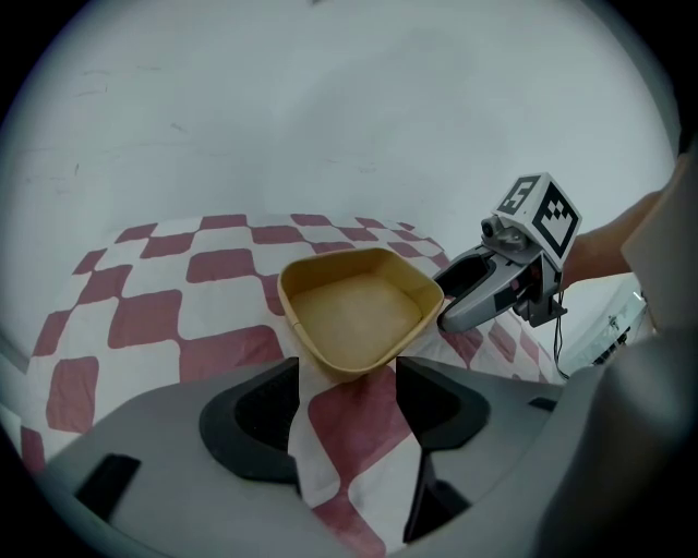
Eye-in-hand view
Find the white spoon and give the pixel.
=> Not in frame.
